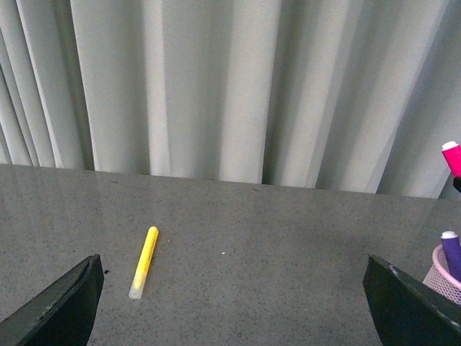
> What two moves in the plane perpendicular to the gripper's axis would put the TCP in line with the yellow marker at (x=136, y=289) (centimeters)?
9 to the left, 23 down
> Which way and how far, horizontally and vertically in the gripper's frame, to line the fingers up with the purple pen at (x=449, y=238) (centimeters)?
25 to the right, 13 down
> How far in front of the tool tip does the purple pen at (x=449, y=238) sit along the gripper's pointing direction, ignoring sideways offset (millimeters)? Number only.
194
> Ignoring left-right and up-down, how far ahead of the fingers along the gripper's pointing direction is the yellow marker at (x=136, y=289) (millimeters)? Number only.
219
